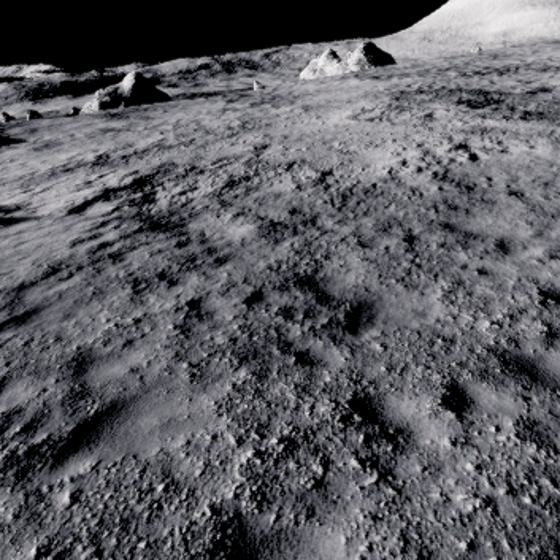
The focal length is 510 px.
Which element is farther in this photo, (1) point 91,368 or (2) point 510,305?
(2) point 510,305

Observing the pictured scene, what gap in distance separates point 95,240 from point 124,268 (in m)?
3.04

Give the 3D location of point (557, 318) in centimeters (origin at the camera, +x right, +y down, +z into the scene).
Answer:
(399, 54, 725)

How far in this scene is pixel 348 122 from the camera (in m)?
29.8

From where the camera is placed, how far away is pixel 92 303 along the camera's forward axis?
30.5 ft

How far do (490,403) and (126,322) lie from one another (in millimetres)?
5614

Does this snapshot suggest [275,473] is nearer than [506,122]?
Yes

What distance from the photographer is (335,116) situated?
110 ft

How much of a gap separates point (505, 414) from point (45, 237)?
12932 millimetres

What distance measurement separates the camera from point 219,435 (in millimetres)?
5460

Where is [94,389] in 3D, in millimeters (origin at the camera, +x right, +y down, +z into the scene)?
(-2347, 1375, 6520)

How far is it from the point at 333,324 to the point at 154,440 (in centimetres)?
328

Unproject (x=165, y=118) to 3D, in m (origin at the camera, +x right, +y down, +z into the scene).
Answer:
(-11.43, -16.33, 50.61)

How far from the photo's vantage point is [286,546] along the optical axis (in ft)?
13.4

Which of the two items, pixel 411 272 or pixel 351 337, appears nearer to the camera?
pixel 351 337

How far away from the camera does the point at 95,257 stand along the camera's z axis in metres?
12.0

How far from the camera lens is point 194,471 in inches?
196

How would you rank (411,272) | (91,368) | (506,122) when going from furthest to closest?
1. (506,122)
2. (411,272)
3. (91,368)

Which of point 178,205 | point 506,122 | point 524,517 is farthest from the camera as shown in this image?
point 506,122

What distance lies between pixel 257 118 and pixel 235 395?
35795 millimetres

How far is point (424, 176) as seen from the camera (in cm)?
1589

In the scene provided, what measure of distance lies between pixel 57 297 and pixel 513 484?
27.3 ft

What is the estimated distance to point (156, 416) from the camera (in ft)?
19.2
